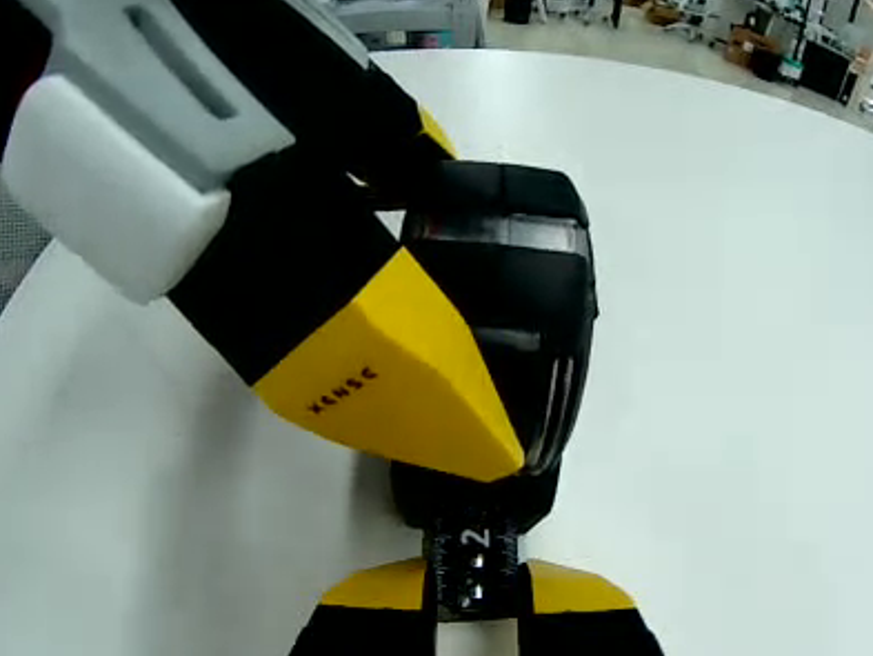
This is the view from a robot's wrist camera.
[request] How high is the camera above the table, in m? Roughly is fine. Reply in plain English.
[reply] The camera is 0.14 metres above the table.
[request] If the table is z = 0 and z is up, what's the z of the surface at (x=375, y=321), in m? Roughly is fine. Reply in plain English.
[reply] The surface at (x=375, y=321) is 0.09 metres above the table.
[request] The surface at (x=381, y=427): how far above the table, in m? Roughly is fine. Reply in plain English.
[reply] The surface at (x=381, y=427) is 0.08 metres above the table.
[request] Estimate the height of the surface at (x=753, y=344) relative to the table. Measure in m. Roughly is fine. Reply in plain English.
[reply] Relative to the table, the height of the surface at (x=753, y=344) is 0.00 metres.
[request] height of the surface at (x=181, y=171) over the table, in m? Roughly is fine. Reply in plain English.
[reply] Measured up from the table, the surface at (x=181, y=171) is at 0.12 metres.
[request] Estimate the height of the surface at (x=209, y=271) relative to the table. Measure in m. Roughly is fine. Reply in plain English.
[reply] Relative to the table, the height of the surface at (x=209, y=271) is 0.10 metres.
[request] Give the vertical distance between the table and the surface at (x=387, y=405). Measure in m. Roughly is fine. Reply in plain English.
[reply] Measured up from the table, the surface at (x=387, y=405) is at 0.08 metres.
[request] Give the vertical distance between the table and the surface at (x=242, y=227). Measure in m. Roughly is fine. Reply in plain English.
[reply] Relative to the table, the height of the surface at (x=242, y=227) is 0.11 metres.
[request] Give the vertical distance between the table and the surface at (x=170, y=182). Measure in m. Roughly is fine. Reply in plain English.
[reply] The surface at (x=170, y=182) is 0.12 metres above the table.
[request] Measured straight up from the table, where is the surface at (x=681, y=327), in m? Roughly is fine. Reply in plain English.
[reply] Relative to the table, the height of the surface at (x=681, y=327) is 0.00 metres.
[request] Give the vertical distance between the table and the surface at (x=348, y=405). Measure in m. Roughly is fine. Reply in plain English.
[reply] The surface at (x=348, y=405) is 0.08 metres above the table.
